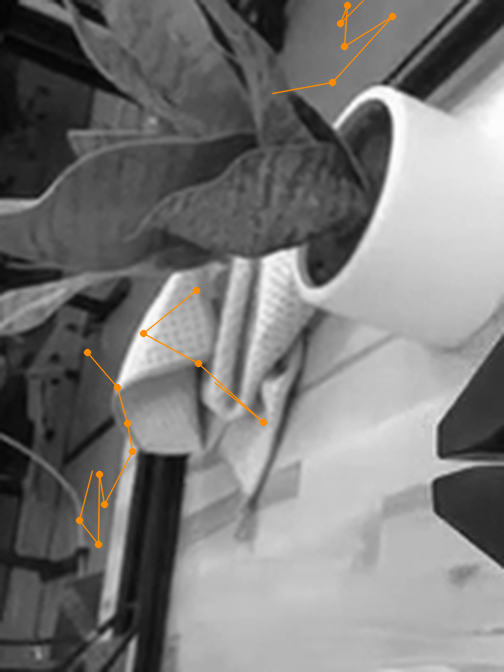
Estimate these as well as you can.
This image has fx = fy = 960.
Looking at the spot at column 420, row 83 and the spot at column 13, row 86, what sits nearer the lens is the spot at column 420, row 83.
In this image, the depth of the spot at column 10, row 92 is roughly 4.51 m.
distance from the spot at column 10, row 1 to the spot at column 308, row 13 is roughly 1.17 m
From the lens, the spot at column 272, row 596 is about 0.56 m away.
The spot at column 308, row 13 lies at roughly 3.26 m from the camera.
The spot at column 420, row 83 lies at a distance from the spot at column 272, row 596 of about 0.30 m.
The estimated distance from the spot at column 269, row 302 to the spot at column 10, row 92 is 4.14 m.
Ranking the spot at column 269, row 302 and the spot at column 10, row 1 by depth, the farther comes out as the spot at column 10, row 1.
